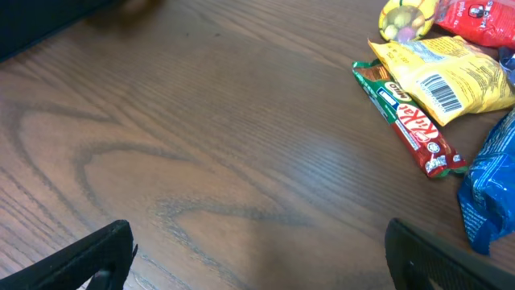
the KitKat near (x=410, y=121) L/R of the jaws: right
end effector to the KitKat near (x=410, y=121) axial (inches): 5.6
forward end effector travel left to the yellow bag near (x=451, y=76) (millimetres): 158
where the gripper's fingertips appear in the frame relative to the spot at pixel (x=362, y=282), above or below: above
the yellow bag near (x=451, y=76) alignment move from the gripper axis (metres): 0.169 to the right, 0.031 up
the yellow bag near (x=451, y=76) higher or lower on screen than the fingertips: higher
